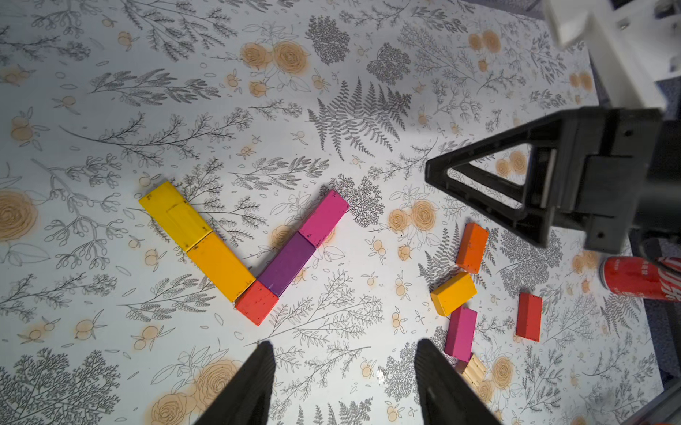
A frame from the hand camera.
the point at (257, 303) distance from lens: 24.1 cm.
point (428, 43) distance from lens: 37.5 cm.
point (355, 364) distance from lens: 28.1 cm.
point (407, 348) distance from lens: 30.4 cm.
point (51, 74) distance from lens: 22.0 cm.
the wood cube at (474, 371) distance from lens: 31.6 cm.
